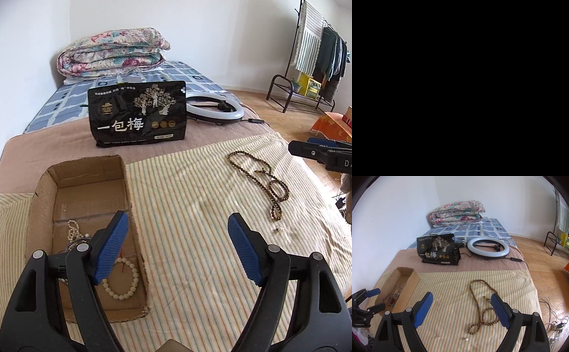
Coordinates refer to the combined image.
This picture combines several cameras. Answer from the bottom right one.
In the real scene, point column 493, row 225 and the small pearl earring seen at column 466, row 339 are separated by 1.102 m, point to point.
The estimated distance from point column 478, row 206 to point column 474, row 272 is 0.876 m.
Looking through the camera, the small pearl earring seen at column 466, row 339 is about 0.175 m away.
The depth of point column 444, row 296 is 0.289 m.
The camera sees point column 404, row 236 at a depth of 0.663 m.
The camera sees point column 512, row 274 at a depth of 0.309 m.
